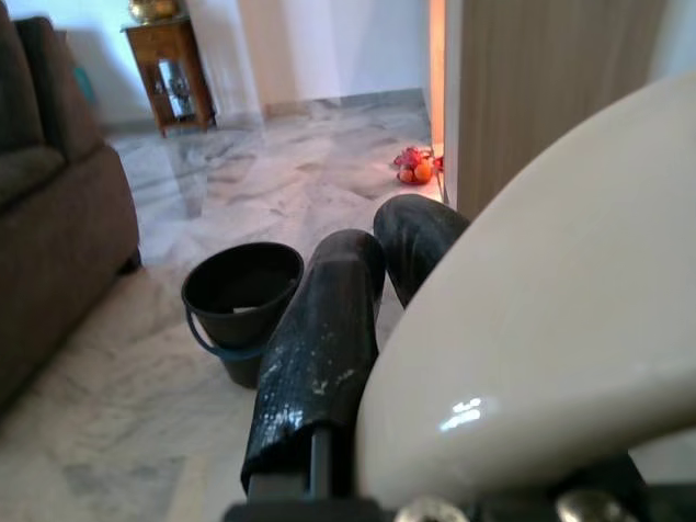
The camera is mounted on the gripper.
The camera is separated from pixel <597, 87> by 100 centimeters.
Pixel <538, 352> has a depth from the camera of 6 centimeters.
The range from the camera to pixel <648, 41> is 94 centimeters.
